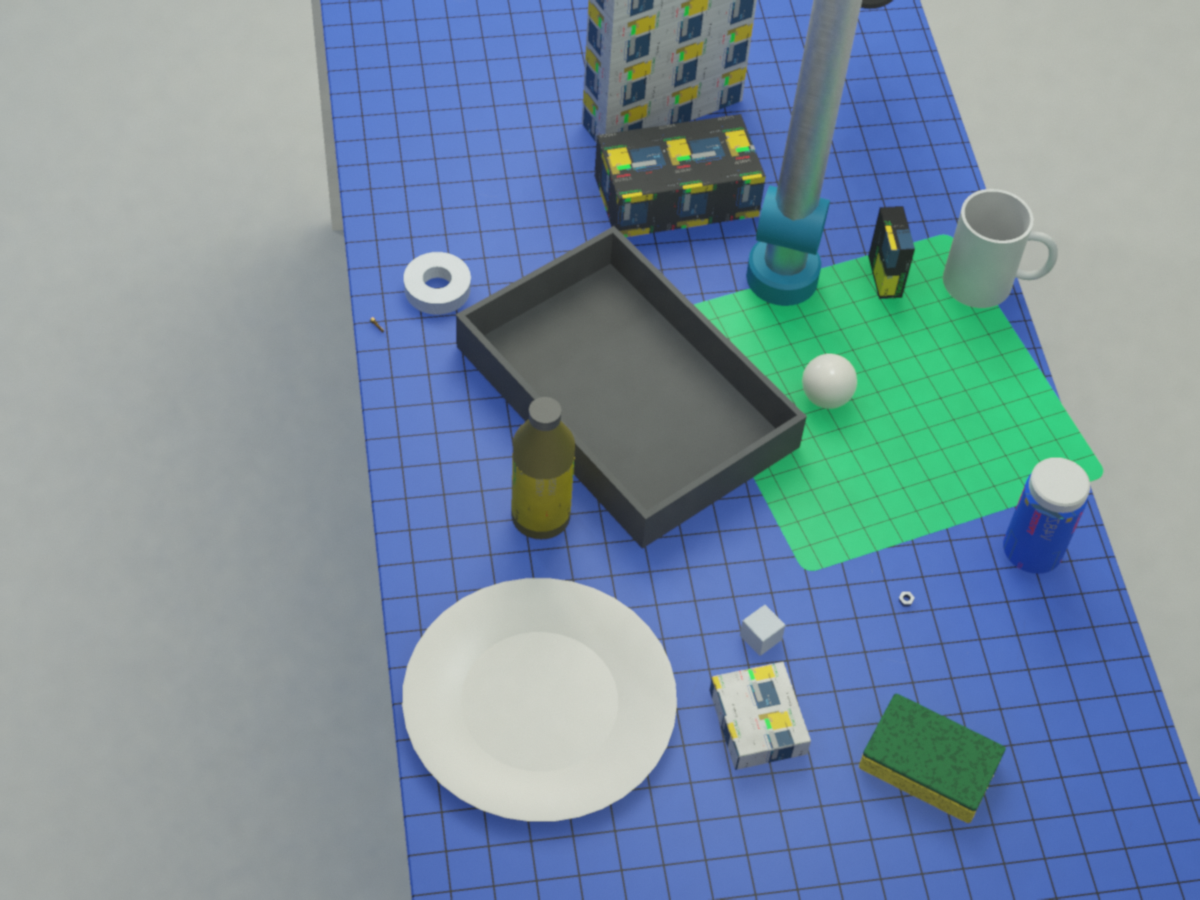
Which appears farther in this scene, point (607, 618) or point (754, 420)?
point (754, 420)

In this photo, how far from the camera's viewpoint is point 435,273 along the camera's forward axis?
7.112ft

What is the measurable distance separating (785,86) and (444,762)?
970mm

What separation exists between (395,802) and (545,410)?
97.1cm

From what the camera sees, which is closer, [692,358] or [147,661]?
[692,358]

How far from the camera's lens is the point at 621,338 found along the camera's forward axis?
6.996 ft

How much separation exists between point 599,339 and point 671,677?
419 mm

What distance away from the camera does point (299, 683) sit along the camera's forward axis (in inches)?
108.33

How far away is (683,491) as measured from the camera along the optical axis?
1.96 meters

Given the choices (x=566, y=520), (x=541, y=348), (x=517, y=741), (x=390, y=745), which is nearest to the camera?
(x=517, y=741)

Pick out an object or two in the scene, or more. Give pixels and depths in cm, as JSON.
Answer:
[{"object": "ball", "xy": [829, 381], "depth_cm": 205.2}, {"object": "block", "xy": [762, 630], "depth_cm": 190.2}]

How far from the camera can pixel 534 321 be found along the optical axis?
2140 millimetres

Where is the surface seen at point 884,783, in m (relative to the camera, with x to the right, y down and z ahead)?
(0.263, 0.309, 1.848)

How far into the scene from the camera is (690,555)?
198.2 centimetres

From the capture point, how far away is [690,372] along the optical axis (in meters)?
2.11

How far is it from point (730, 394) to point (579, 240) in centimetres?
26.4

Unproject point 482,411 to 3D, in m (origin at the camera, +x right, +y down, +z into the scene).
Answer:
(-0.122, -0.040, 2.072)

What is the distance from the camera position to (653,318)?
2.15 m
